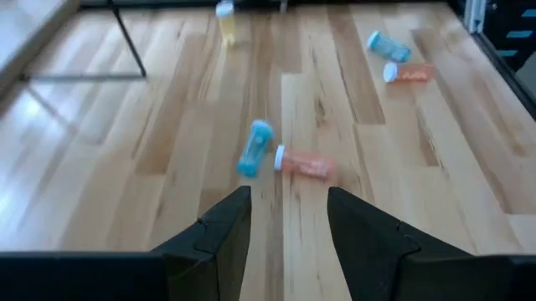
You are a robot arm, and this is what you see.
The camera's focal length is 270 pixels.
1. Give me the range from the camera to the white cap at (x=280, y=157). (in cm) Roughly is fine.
Roughly 29 cm
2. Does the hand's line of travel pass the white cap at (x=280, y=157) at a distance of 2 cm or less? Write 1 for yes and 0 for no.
0
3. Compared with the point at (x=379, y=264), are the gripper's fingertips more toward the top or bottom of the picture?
Top
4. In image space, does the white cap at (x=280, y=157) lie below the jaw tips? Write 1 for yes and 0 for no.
0
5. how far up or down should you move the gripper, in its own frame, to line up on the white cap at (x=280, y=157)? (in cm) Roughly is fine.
Down 5 cm
